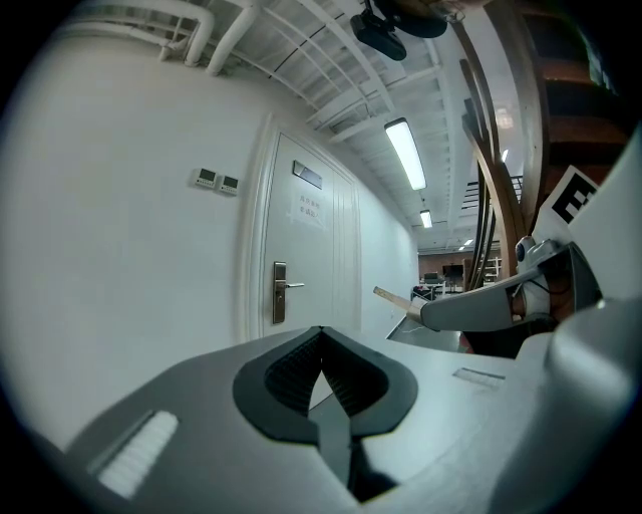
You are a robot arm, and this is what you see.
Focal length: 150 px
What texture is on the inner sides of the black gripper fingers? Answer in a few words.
Ridged, with parallel ribs

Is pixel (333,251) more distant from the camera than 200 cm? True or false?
false

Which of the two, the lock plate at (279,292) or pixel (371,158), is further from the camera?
pixel (371,158)

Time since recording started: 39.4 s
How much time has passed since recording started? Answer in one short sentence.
39.4 s have passed since recording started.

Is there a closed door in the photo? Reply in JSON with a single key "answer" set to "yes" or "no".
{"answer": "yes"}

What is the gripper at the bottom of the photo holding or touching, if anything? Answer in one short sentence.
The gripper doesn't appear to be holding anything.

